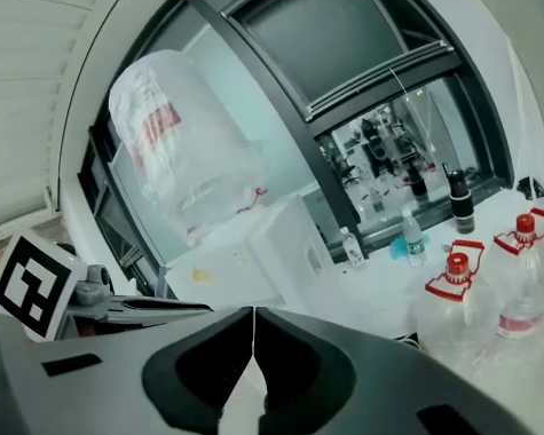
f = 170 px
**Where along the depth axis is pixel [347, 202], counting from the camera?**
Estimated at 746 mm.

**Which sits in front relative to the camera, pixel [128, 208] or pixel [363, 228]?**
The closer one is pixel [363, 228].

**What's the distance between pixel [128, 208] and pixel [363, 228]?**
Somewhere around 2064 mm.

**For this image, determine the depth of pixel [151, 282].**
It's about 1849 mm away.

